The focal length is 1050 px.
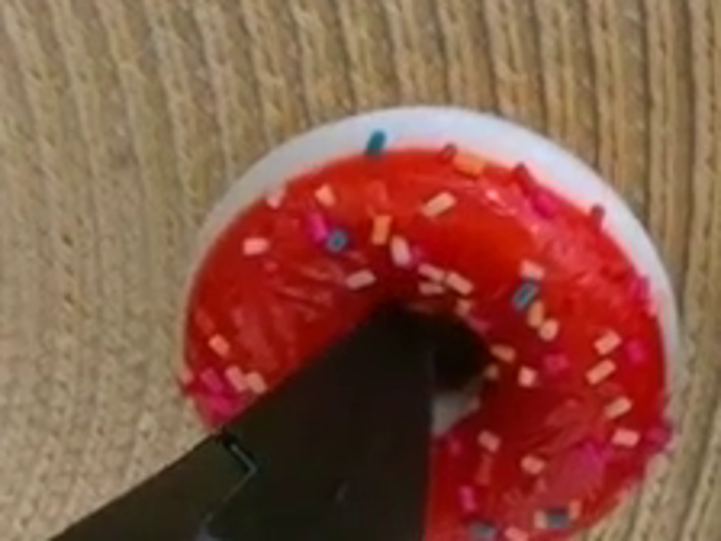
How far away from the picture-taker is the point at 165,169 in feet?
0.390

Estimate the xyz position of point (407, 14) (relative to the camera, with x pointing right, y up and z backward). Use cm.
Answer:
(0.5, 2.6, -10.5)

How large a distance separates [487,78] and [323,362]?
0.115ft

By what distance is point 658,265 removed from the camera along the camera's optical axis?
0.099 m

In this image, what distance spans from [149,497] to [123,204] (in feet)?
0.191

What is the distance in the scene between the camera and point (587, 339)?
0.311ft

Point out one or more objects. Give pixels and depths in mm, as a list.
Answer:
- small red sprinkled donut (432, 342): 98 mm

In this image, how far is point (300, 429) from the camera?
0.077 m

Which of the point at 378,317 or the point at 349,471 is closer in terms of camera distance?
the point at 349,471

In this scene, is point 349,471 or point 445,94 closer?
point 349,471

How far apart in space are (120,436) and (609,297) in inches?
2.62

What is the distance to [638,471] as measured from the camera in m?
0.102

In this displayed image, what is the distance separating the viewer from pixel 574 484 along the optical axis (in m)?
0.102

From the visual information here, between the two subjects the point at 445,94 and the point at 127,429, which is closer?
the point at 445,94

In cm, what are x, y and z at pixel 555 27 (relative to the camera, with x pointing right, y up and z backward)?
(1.9, 2.4, -10.1)

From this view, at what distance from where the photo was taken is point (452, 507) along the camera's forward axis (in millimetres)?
105

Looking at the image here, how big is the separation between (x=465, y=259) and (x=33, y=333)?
61 millimetres

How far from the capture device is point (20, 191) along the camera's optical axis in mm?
125
